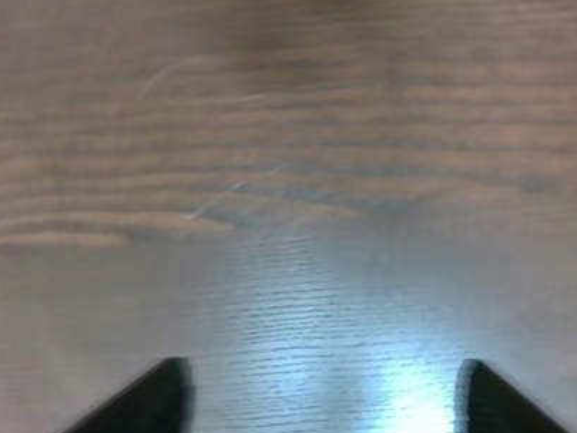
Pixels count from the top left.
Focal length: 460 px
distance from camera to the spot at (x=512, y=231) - 0.248m
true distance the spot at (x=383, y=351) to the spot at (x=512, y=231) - 0.099m
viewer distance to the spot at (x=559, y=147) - 0.240m
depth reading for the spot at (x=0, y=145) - 0.266m
